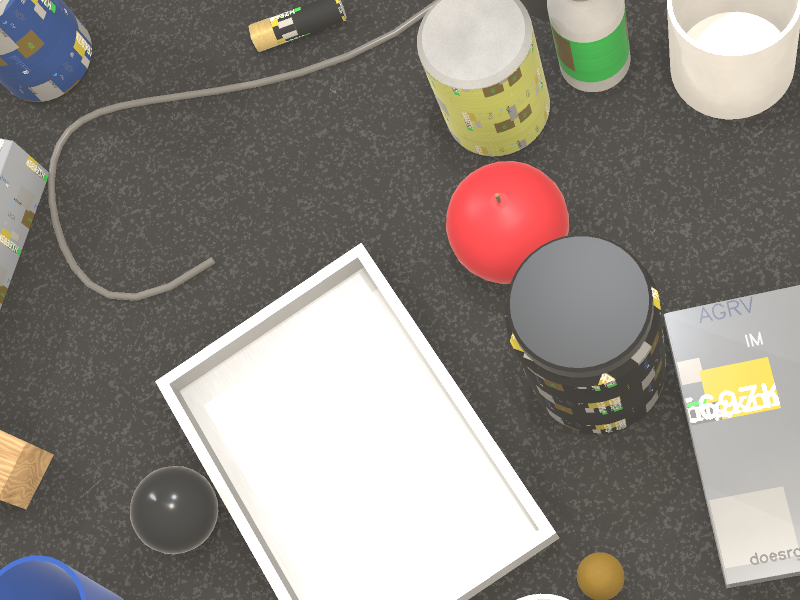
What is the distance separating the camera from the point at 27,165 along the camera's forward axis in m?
0.980

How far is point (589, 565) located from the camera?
0.810m

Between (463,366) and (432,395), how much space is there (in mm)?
29

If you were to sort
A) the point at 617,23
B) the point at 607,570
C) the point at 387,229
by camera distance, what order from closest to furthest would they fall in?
the point at 607,570, the point at 617,23, the point at 387,229

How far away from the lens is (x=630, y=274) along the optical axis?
2.430 ft

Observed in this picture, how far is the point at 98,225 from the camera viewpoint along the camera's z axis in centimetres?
98.8

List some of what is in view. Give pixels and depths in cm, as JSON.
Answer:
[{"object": "ball", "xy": [173, 510], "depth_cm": 84.8}]

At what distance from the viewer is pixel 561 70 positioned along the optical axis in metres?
0.940

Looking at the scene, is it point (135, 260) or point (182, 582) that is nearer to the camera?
point (182, 582)

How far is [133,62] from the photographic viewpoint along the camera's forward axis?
3.369 feet

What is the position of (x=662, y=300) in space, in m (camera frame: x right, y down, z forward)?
(0.172, 0.000, 0.880)

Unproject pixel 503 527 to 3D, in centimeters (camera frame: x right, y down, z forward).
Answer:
(6.6, 14.4, 85.2)

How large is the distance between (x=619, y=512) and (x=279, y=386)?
0.243 m

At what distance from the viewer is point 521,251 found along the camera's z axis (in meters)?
0.846

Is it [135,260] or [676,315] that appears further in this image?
[135,260]

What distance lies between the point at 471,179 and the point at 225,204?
0.664 feet

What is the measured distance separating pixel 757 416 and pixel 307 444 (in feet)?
0.956

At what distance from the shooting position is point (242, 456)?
0.904 metres
